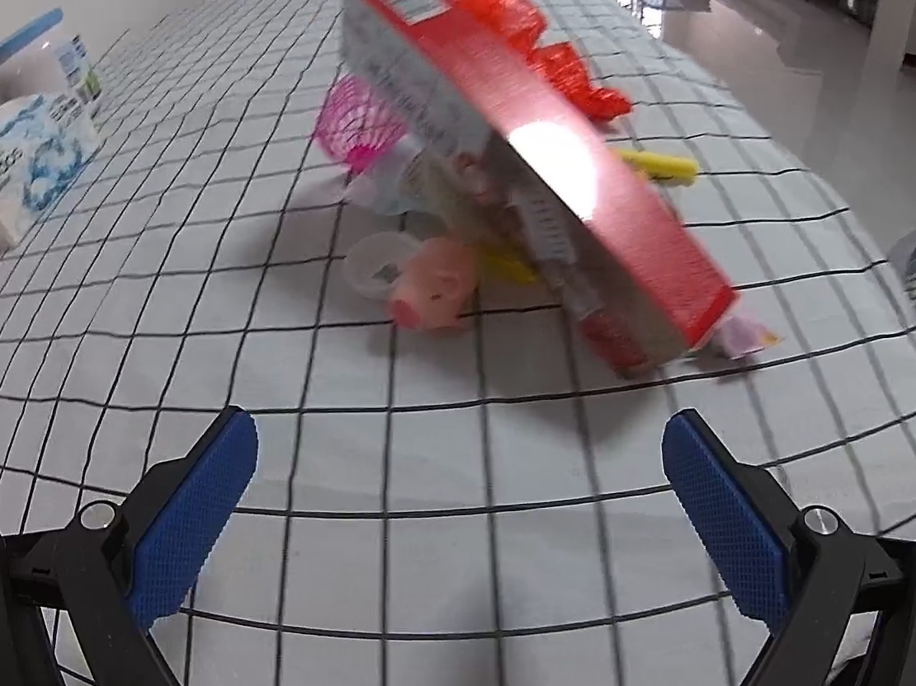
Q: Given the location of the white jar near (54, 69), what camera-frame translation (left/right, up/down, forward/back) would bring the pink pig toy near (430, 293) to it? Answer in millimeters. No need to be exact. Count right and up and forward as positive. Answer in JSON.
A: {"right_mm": -468, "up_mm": 247, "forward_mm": 212}
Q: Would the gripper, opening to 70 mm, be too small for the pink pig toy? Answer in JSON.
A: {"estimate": false}
